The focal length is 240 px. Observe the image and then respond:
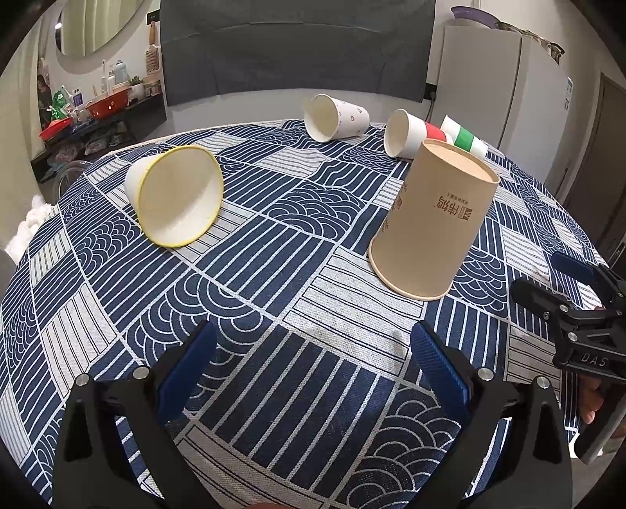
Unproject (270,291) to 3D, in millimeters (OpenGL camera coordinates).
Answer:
(-26, -22, -147)

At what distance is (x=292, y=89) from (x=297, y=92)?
2.5 cm

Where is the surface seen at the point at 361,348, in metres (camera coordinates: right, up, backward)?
(0.027, -0.051, -0.124)

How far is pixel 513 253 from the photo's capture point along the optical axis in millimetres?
189

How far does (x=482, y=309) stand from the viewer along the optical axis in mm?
142

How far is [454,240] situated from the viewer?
0.12 m

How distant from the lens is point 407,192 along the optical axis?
0.12 meters

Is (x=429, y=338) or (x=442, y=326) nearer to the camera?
(x=429, y=338)

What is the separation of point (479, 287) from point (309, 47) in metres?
1.01

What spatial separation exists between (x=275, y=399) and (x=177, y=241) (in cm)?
13.4

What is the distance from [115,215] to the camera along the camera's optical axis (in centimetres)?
19.5

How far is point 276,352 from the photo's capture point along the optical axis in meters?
0.12

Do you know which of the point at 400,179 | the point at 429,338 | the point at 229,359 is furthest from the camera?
the point at 400,179

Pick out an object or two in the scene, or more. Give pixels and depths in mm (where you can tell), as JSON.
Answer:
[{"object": "tan paper cup", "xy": [434, 223], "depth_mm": 115}, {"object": "cluttered shelf", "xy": [90, 114]}, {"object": "yellow-rimmed white cup", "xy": [176, 200], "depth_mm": 162}]

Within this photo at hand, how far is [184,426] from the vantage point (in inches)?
3.32

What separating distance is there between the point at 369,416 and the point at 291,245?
0.12 metres

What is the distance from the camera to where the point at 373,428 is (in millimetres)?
92

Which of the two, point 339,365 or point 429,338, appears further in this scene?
point 339,365
